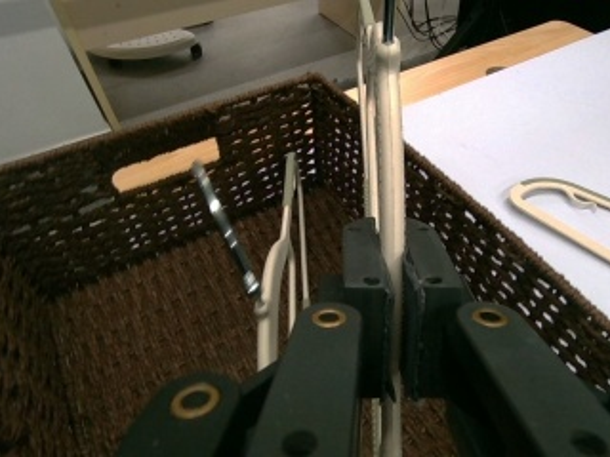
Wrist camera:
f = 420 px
> I want to know how far the surface at x=81, y=183 is from the camera.
11.7 inches
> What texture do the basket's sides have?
The sides have a woven texture with small gaps between the dark brown strands.
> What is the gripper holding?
A cream plastic hanger.
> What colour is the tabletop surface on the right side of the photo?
The surface on the right is white.
> Need the camera-distance difference: the surface at x=212, y=122 minus the surface at x=39, y=416.
3.0 inches
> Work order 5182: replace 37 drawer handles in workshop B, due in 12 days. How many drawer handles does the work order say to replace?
The work order says to replace 37 drawer handles.
> How far away does the wicker basket at pixel x=56, y=237 sit from the point where this was shot?
12.3 inches
